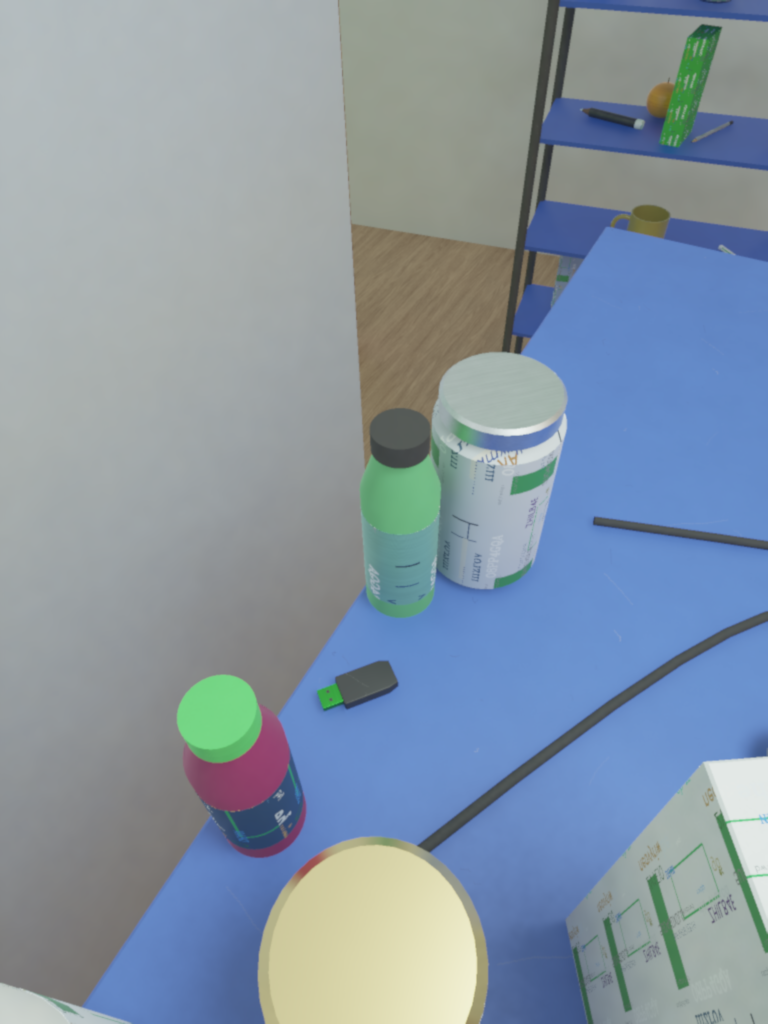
- Need the closer of the surface at (x=312, y=641) and the surface at (x=667, y=422) to the camera.
- The surface at (x=667, y=422).
- Which of the two, the surface at (x=254, y=820) or the jar at (x=495, y=465), is further from the camera?
- The jar at (x=495, y=465).
- What depth would a depth sensor at the camera report for the bottle at (x=241, y=766)?
- 10.7 inches.
- Tell which is farther away: the plug at (x=359, y=686) or the surface at (x=360, y=552).
- The surface at (x=360, y=552).
- Is the surface at (x=46, y=855) more remote from the camera than the surface at (x=427, y=581)? (Y/N)
- Y.
